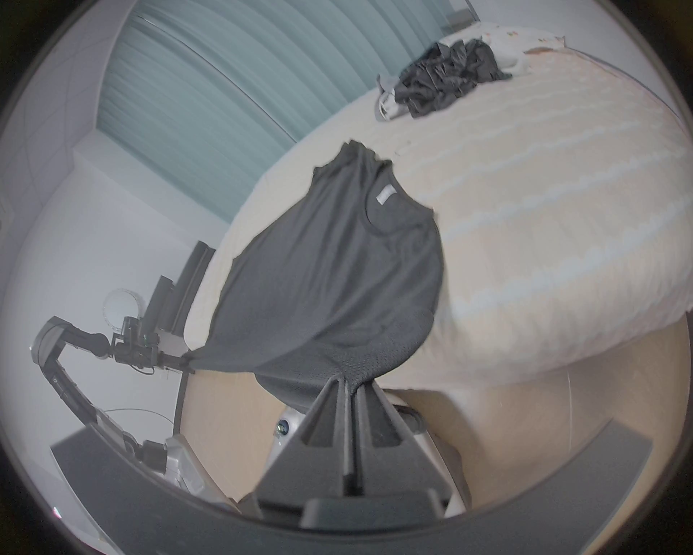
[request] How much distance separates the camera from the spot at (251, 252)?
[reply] Approx. 0.5 metres.
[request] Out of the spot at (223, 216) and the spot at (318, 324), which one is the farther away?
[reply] The spot at (223, 216).
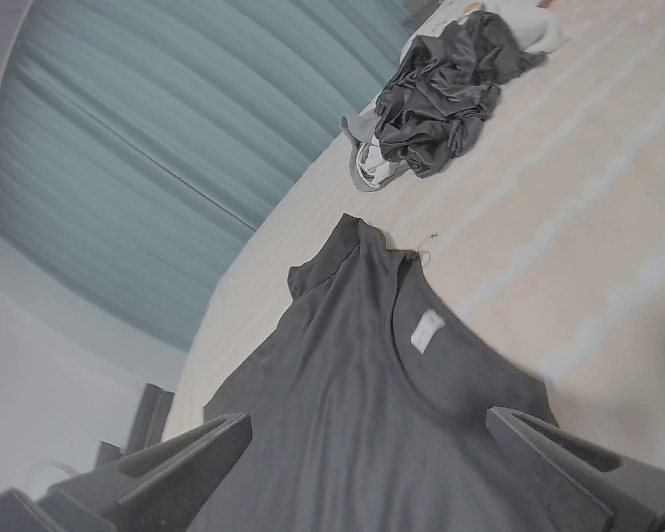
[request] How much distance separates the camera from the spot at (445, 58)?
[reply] Approx. 0.3 metres.
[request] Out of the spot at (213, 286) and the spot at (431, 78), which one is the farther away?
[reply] The spot at (213, 286).
